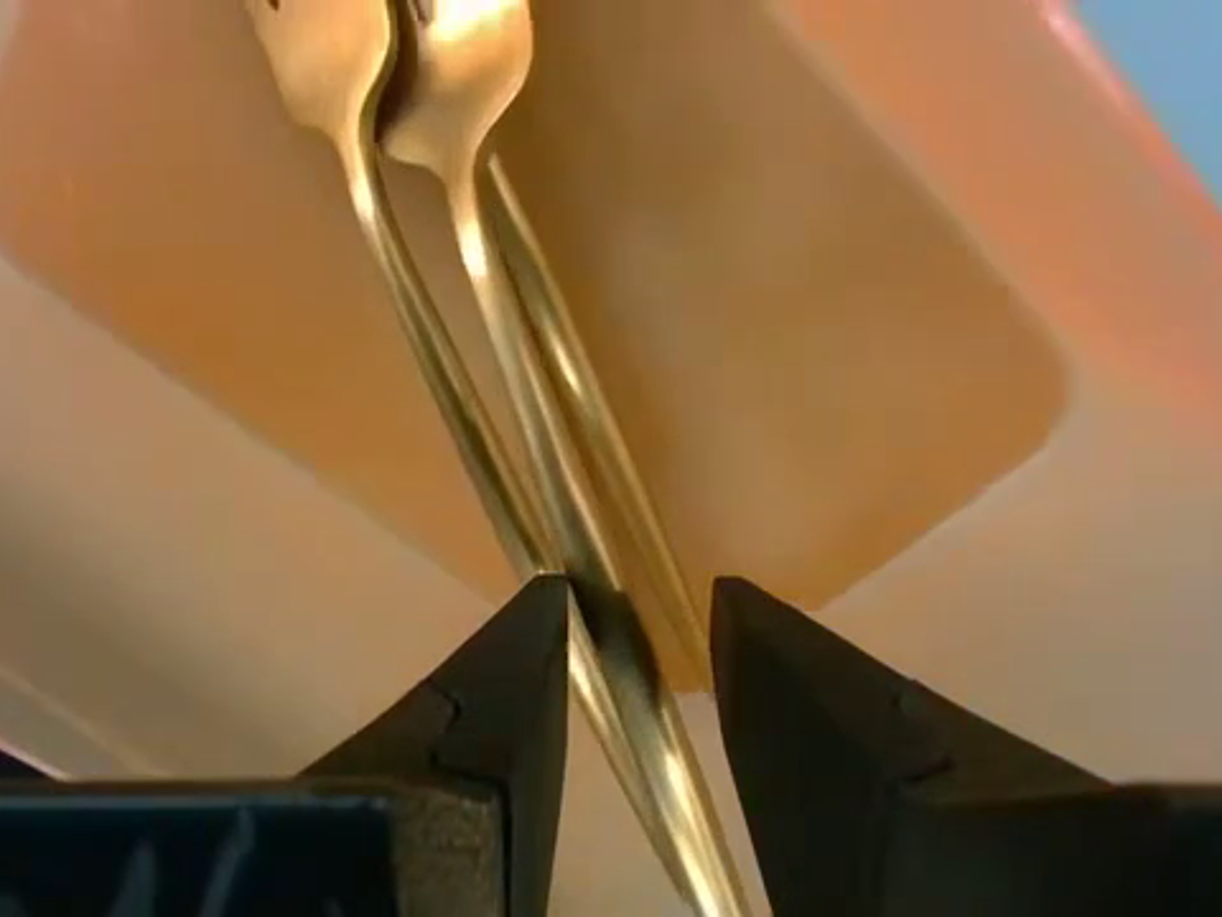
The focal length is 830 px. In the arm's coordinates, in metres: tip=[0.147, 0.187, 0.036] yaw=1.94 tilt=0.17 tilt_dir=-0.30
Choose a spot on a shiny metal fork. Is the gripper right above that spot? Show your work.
Shiny metal fork: at (467, 62)
Spot straight below the gripper: (650, 473)
Error right in the picture ≈ -0.026 m
Error up in the picture ≈ 0.065 m
Picture right, in the arm's axes = (cos(yaw), sin(yaw)) = (cos(1.94), sin(1.94)) = (-0.361, 0.933)
Picture up, in the arm's axes = (-sin(yaw), cos(yaw)) = (-0.933, -0.361)
Move = error right * picture right + error up * picture up = -0.026 * (-0.361, 0.933) + 0.065 * (-0.933, -0.361) = (-0.051, -0.048) m
Goal = tip + move = (0.147, 0.187) + (-0.051, -0.048) = (0.096, 0.139) m
Distance to move = sqrt((-0.051)^2 + (-0.048)^2) = 0.070 m
Lined up (within 0.02 m)? 0.070 >= 0.02, so no
